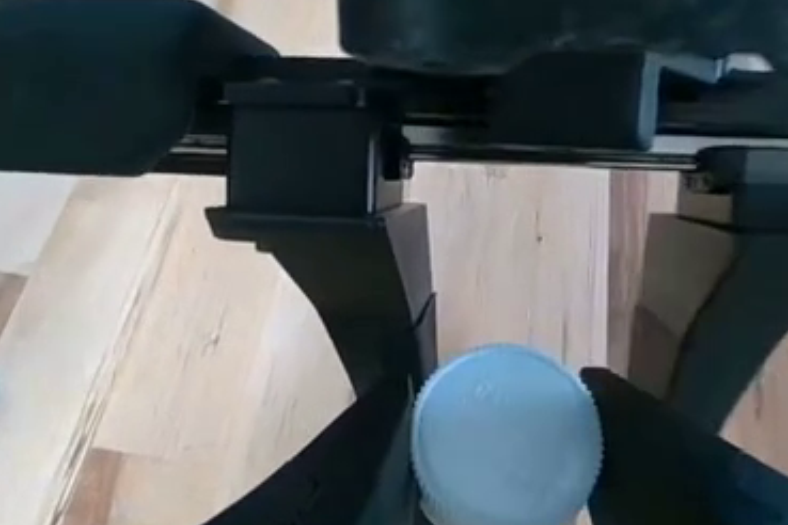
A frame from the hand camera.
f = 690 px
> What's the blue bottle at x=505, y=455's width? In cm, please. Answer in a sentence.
For the blue bottle at x=505, y=455, the width is 2.7 cm.
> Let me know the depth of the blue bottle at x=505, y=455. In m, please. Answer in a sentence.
The distance from the camera to the blue bottle at x=505, y=455 is 0.088 m.
